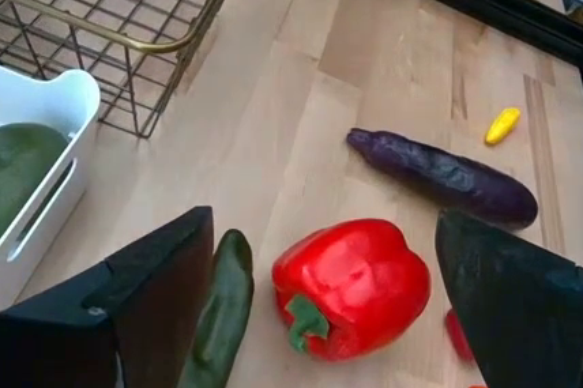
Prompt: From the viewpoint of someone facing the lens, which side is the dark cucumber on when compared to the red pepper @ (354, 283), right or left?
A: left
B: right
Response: B

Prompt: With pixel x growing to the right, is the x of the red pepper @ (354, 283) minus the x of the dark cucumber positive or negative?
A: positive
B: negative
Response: A

